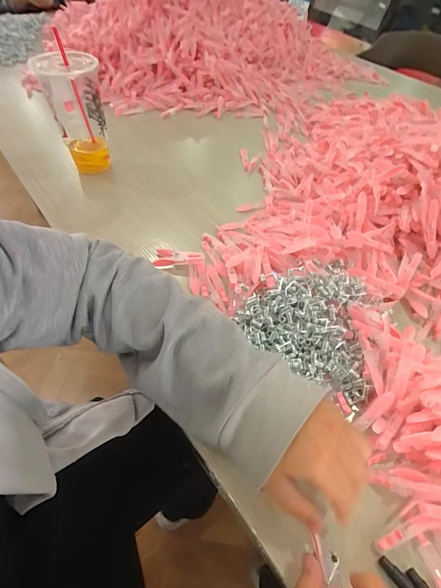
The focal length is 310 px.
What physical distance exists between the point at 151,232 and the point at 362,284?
351mm

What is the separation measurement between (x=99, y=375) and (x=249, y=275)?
991 mm

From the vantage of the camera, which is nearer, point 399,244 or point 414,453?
point 414,453

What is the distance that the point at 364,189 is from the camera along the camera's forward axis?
525mm

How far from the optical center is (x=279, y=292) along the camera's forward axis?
40.9cm

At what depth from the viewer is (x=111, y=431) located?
0.46 meters

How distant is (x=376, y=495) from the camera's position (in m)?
0.31

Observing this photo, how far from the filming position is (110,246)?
357 millimetres

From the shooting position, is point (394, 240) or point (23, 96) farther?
point (23, 96)

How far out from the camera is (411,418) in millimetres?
326

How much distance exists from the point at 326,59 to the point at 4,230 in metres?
1.19

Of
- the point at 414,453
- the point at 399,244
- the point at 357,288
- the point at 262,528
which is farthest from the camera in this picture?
the point at 399,244

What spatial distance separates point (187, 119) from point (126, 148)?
21.8cm

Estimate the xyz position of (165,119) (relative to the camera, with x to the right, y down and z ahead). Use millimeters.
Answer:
(-139, -440, 773)

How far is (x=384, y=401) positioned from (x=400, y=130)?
527 millimetres

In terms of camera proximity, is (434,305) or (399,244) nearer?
(434,305)

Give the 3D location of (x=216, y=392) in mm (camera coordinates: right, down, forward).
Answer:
(-4, 87, 273)

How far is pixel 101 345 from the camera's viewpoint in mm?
360

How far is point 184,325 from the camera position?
29.3 cm

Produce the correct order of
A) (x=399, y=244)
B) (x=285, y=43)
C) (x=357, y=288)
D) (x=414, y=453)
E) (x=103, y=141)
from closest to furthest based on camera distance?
1. (x=414, y=453)
2. (x=357, y=288)
3. (x=399, y=244)
4. (x=103, y=141)
5. (x=285, y=43)

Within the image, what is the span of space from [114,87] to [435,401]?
0.94 m

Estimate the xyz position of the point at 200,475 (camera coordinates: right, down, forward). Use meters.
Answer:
(-0.033, 0.305, 0.515)

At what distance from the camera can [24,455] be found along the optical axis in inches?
12.69
